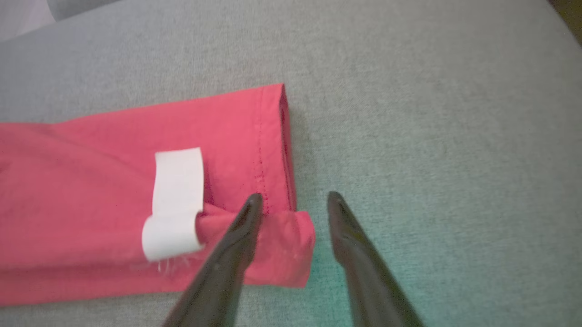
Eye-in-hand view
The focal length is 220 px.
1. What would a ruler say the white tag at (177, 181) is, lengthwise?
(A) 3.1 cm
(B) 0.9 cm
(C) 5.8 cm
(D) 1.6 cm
C
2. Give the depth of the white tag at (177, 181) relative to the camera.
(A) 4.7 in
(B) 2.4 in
A
